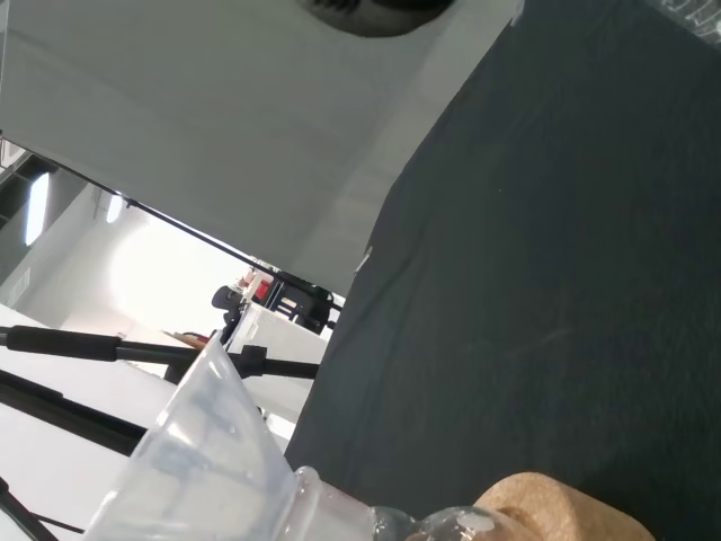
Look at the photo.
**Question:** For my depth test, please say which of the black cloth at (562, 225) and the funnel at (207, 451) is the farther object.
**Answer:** black cloth

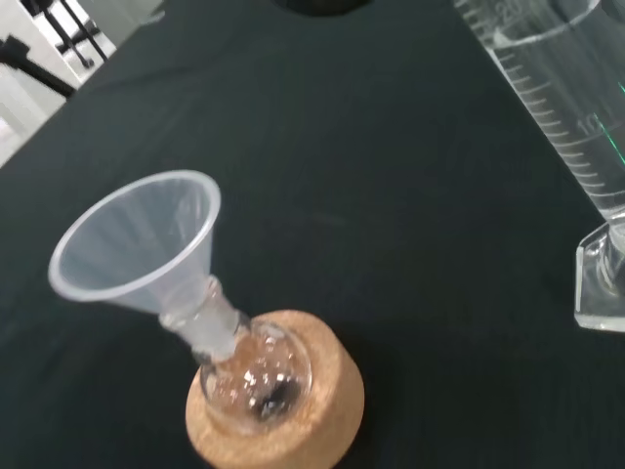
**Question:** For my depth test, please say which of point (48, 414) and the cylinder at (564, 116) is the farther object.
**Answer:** point (48, 414)

